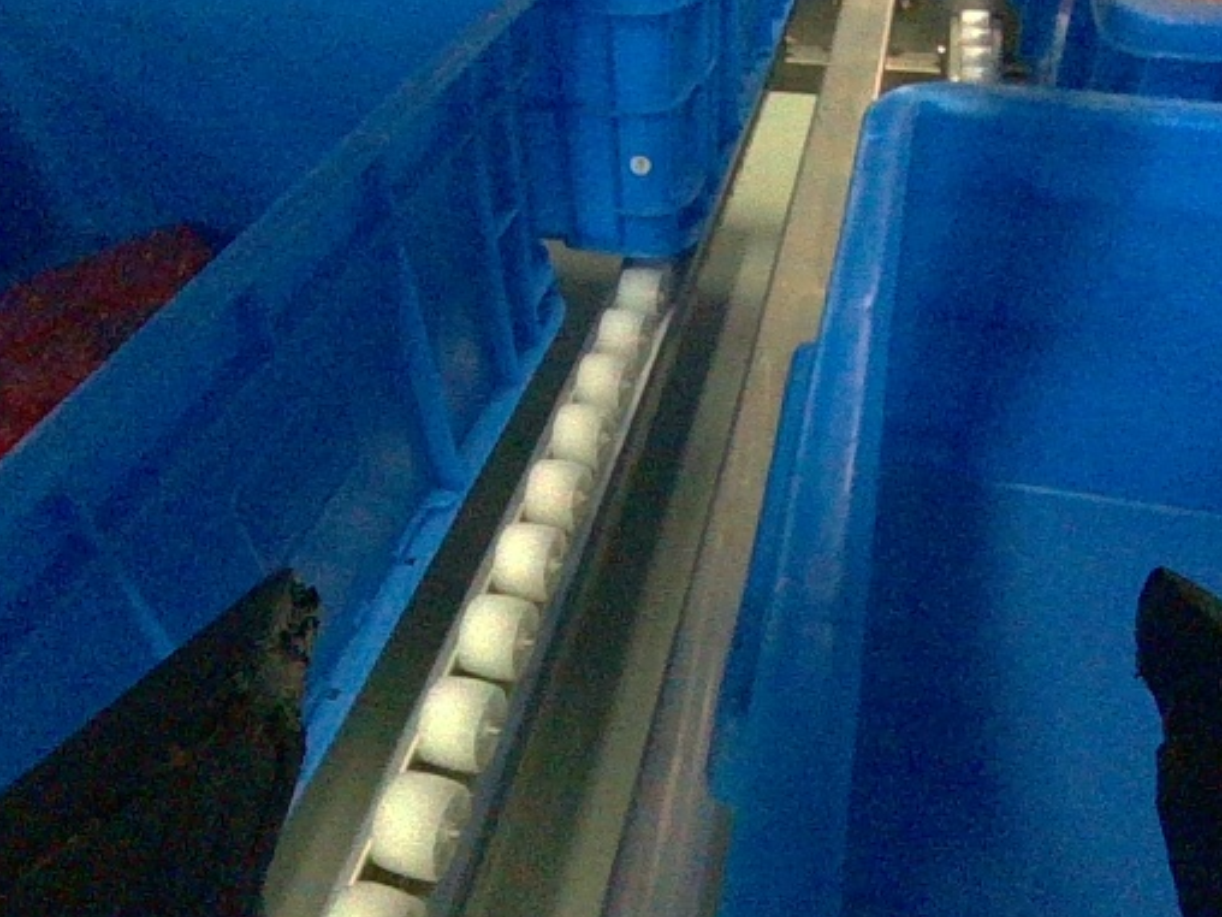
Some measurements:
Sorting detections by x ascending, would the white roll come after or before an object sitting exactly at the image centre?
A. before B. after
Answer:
A
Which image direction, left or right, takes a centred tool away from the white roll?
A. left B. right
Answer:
B
